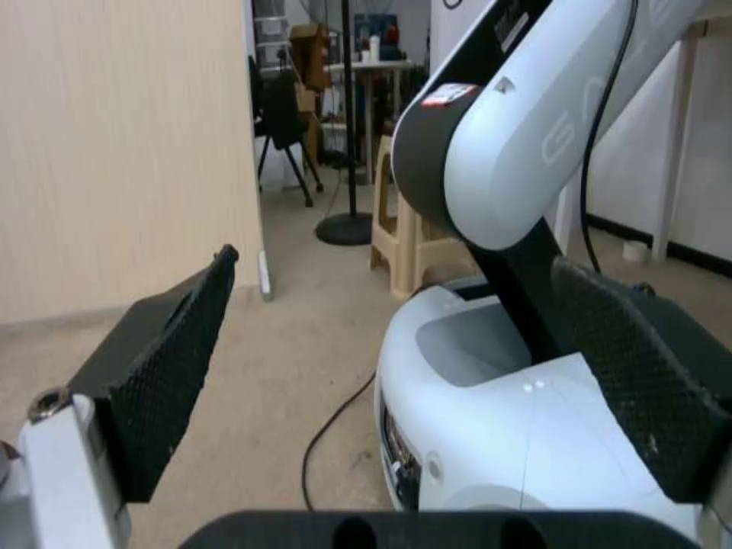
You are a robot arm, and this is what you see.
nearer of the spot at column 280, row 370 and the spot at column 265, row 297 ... the spot at column 280, row 370
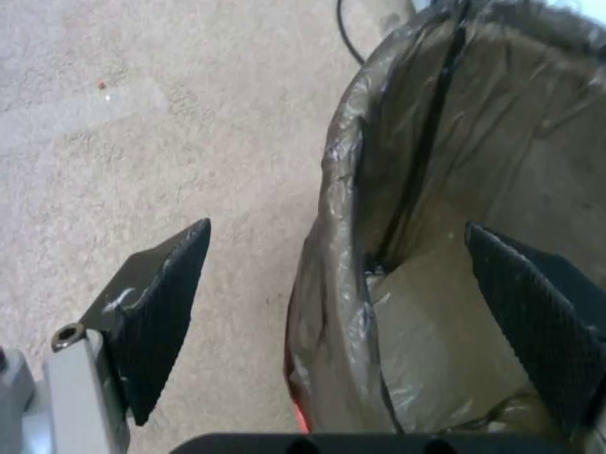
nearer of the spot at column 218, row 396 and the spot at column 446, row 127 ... the spot at column 446, row 127
